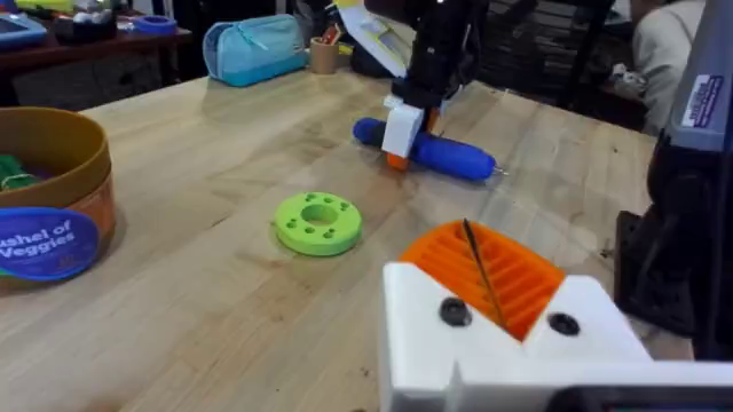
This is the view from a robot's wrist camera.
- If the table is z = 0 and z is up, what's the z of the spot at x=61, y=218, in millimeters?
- ~66 mm
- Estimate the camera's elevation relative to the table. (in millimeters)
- ~278 mm
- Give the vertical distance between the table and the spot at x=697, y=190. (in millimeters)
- ~129 mm
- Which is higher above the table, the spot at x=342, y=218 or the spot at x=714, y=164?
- the spot at x=714, y=164
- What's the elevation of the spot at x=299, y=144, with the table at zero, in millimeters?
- ~0 mm
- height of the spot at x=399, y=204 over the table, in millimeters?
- ~0 mm
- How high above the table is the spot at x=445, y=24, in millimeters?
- ~194 mm
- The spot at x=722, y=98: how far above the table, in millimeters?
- ~202 mm
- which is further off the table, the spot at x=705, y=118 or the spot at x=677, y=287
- the spot at x=705, y=118
